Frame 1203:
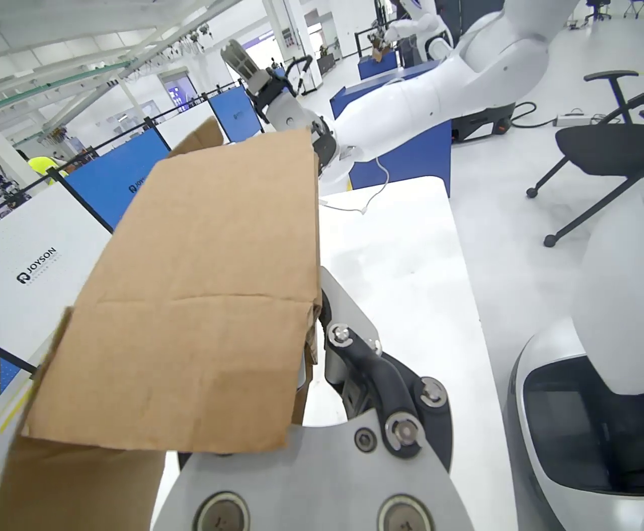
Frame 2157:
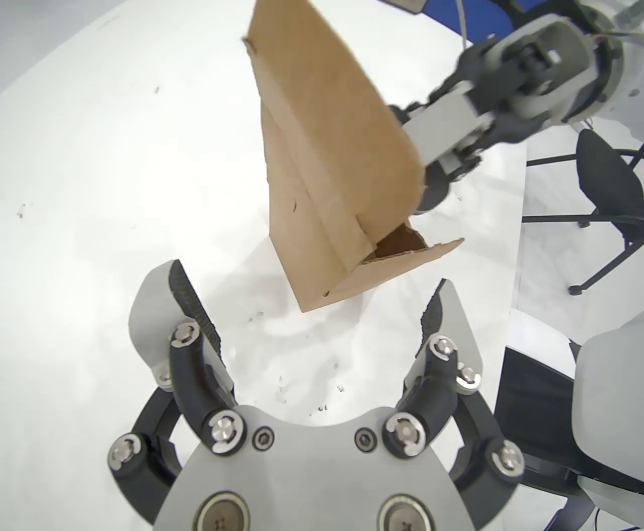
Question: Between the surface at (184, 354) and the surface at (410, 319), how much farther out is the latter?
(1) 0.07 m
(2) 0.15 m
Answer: 2

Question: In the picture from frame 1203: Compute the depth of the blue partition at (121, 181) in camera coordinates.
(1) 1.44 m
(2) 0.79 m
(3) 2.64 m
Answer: 3

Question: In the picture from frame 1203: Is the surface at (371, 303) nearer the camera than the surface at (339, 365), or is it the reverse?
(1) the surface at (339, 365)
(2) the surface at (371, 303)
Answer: 1

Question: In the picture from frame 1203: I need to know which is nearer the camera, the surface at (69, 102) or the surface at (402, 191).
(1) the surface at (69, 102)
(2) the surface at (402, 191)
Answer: 2

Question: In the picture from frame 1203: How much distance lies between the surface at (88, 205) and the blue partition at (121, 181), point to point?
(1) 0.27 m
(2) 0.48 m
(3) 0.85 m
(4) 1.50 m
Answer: 2

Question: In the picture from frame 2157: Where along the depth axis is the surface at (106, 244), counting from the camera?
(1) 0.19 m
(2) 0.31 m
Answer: 1

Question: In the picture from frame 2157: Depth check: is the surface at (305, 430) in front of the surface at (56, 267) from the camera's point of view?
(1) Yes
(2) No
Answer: 1

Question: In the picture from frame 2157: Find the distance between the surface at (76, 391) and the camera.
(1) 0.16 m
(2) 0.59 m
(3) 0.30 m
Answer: 1

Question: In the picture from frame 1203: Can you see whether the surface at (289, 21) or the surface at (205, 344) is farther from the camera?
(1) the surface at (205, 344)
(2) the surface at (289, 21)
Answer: 2

